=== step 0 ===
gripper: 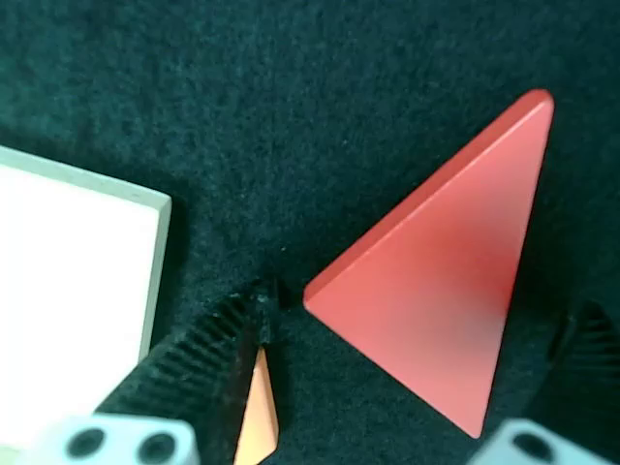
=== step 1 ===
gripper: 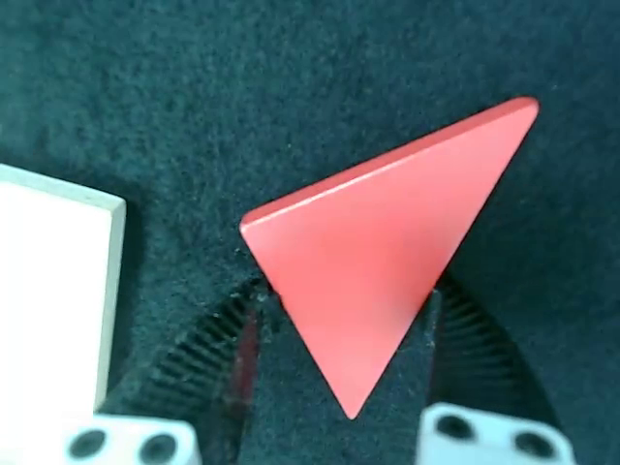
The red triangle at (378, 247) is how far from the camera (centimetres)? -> around 10.3 centimetres
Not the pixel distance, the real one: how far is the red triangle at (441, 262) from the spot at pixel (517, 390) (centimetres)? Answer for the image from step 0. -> around 5.4 centimetres
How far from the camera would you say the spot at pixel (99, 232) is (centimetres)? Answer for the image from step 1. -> around 10.4 centimetres
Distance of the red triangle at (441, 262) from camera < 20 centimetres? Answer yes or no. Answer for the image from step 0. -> yes
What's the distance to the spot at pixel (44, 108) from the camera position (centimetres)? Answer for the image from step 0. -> around 9.5 centimetres
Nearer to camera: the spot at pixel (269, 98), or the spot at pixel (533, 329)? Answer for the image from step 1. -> the spot at pixel (269, 98)
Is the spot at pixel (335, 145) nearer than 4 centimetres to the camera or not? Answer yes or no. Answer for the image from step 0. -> no
